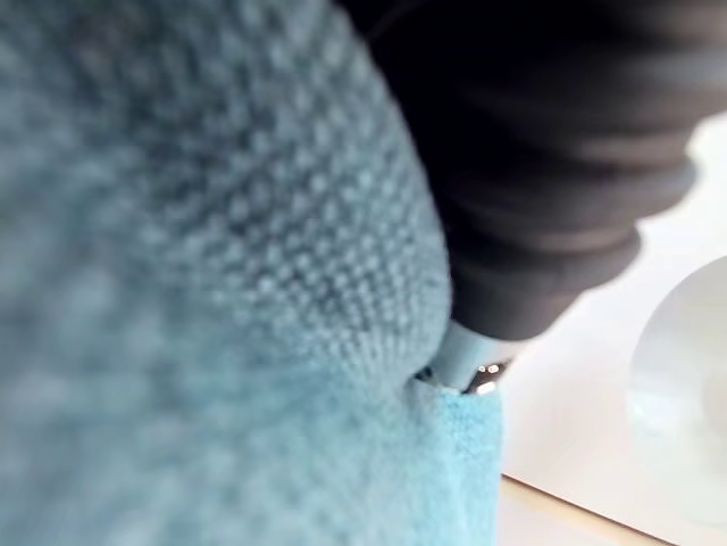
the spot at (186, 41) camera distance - 6 cm
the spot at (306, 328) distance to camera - 8 cm
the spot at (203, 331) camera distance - 6 cm
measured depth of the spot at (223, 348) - 7 cm
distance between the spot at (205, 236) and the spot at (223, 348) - 2 cm
